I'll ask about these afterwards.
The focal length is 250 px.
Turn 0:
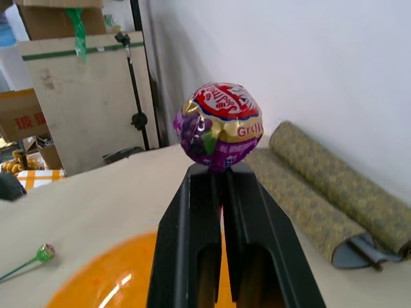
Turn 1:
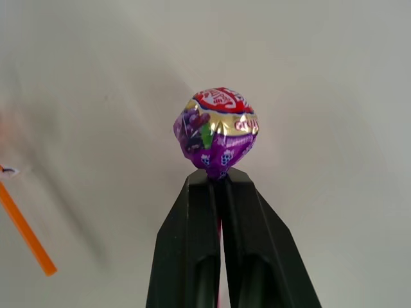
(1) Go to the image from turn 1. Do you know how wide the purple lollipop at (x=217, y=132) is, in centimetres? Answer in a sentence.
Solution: A gripper closing on the purple lollipop at (x=217, y=132) needs an opening of about 2.8 cm.
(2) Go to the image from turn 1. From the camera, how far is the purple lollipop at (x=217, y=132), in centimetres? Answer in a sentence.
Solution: The scene depth at the purple lollipop at (x=217, y=132) is 7.7 cm.
